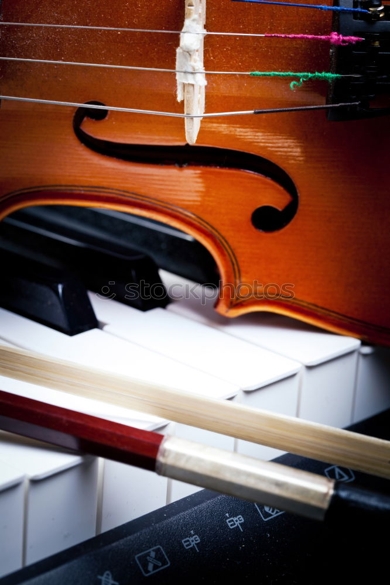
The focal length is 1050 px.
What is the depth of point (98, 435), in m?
0.242
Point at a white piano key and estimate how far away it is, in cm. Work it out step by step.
Position in the image: (195, 344)
Endpoints: (93, 307), (291, 375)
Size in pixels = √((291 - 93)² + (375 - 307)²) = 209 px
True size ≈ 6.0 cm
Distance = focal length × true size / size in pixels = 1050 × 6.0 / 209 = 30.1 cm
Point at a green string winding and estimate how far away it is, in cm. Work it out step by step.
Position in the image: (296, 75)
Endpoints: (249, 74), (341, 76)
Size in pixels = √((341 - 249)² + (76 - 74)²) = 92 px
True size ≈ 2.4 cm
Distance = focal length × true size / size in pixels = 1050 × 2.4 / 92 = 27.4 cm
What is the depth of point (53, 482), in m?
0.245
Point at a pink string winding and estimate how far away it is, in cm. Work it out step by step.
Position in the image: (329, 38)
Endpoints: (265, 34), (363, 39)
Size in pixels = √((363 - 265)² + (39 - 34)²) = 98 px
True size ≈ 2.6 cm
Distance = focal length × true size / size in pixels = 1050 × 2.6 / 98 = 27.9 cm
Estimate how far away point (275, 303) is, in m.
0.312
